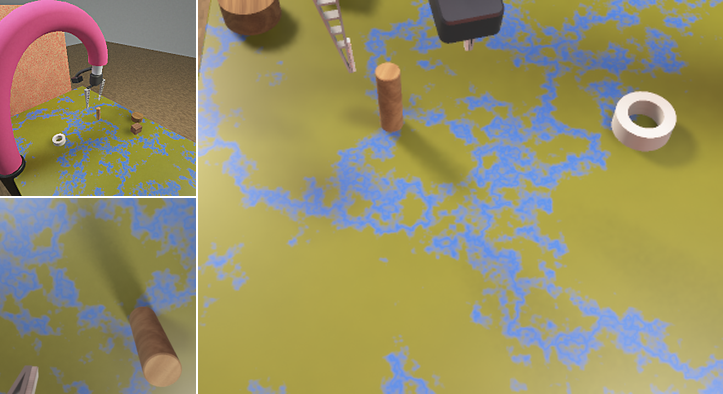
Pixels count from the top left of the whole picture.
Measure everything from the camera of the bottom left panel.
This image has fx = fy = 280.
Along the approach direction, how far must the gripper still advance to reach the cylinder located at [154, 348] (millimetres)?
Close to 31 mm.
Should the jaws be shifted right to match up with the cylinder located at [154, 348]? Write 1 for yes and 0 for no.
1
